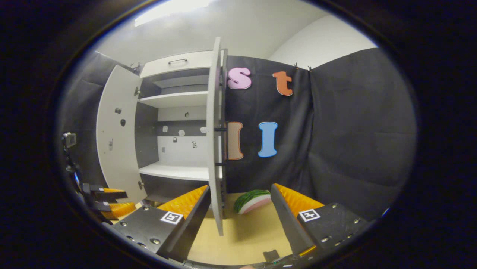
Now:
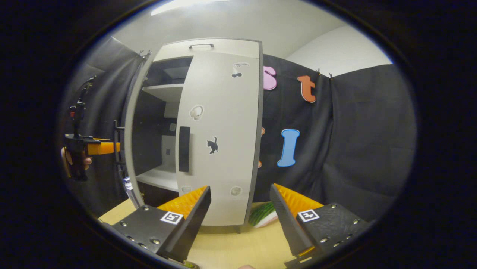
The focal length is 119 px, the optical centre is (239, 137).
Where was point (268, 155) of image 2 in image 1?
[249, 147]
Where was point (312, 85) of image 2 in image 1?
[288, 79]
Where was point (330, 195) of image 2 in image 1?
[319, 186]
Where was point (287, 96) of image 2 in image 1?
[263, 92]
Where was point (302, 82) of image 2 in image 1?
[277, 77]
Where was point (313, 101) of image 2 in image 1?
[290, 94]
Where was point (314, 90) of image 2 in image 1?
[291, 84]
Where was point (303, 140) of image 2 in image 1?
[283, 131]
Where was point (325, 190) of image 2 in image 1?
[313, 181]
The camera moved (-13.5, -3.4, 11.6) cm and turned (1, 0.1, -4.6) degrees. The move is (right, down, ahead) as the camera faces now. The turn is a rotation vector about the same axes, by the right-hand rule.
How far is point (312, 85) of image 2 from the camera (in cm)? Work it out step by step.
In image 1: (288, 79)
Lens distortion: too large to triangulate
Depth ≈ 79.9 cm
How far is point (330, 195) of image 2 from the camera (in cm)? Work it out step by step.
In image 1: (319, 186)
Lens distortion: too large to triangulate
Depth ≈ 70.1 cm
